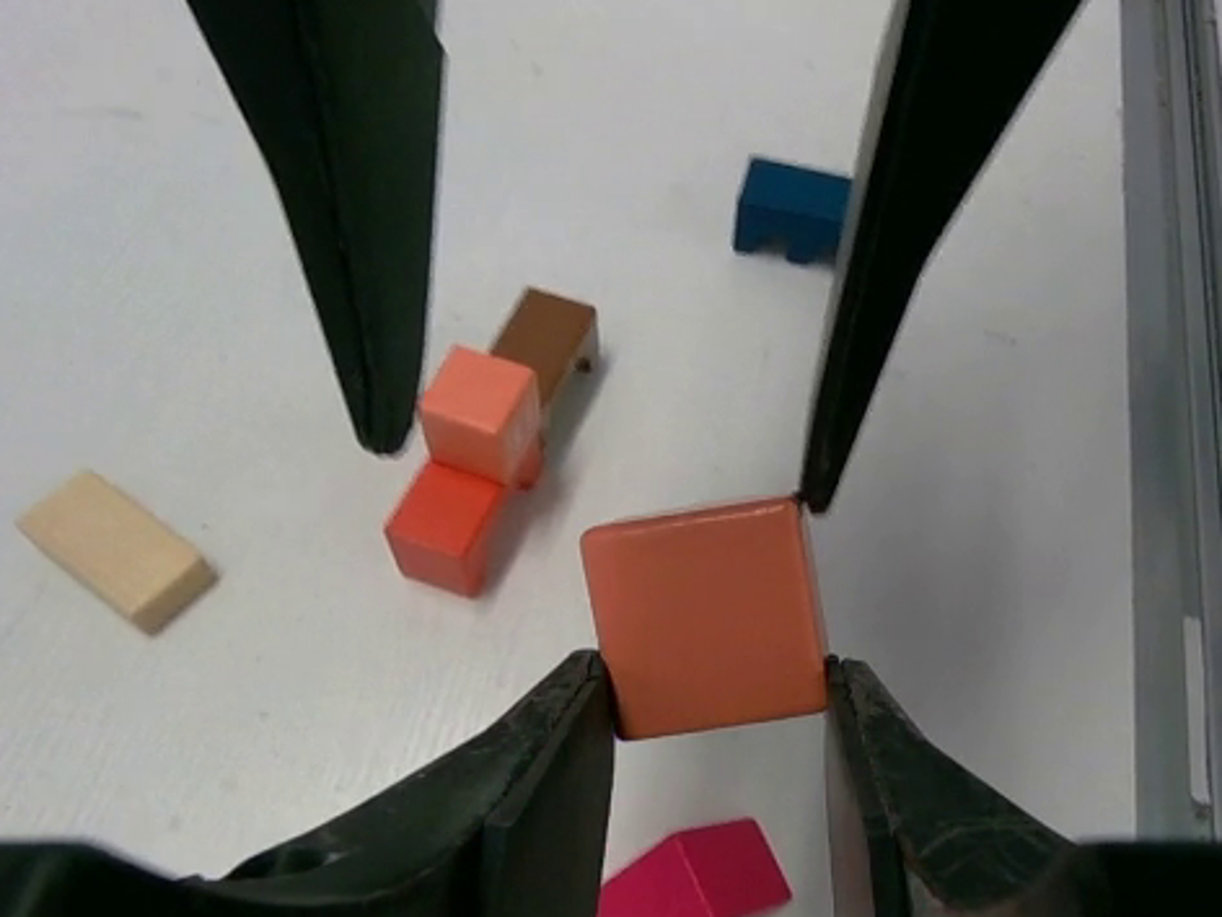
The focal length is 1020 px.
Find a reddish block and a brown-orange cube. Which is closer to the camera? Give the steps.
Reddish block: pixel (710, 879), depth ≈ 29.4 cm
Brown-orange cube: pixel (705, 594), depth ≈ 13.7 cm
Compare the depths: 13.7 < 29.4
Answer: brown-orange cube
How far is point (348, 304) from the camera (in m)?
0.131
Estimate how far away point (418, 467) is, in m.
0.384
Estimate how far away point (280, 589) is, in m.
0.353
